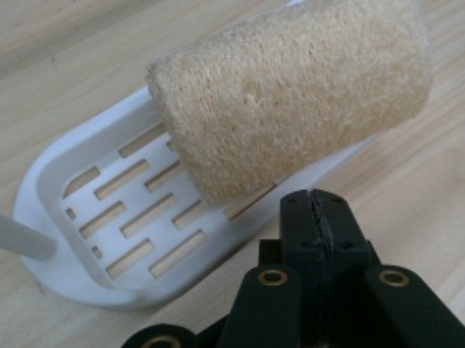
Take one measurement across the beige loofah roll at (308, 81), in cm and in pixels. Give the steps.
True size ~ 7.7 cm
Opposite edges: (172, 138), (424, 33)
Size in the image = sqrt((424 - 172)**2 + (138 - 33)**2) = 273 px
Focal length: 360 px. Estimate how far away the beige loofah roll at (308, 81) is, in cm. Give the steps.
Depth = focal length * true size / size in the image = 360 * 7.7 / 273 = 10.2 cm
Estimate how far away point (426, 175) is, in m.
0.14
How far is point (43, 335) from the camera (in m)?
0.11
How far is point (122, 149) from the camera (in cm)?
13.6
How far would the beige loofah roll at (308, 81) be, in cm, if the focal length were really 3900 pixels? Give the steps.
Depth = focal length * true size / size in the image = 3900 * 7.7 / 273 = 110.0 cm
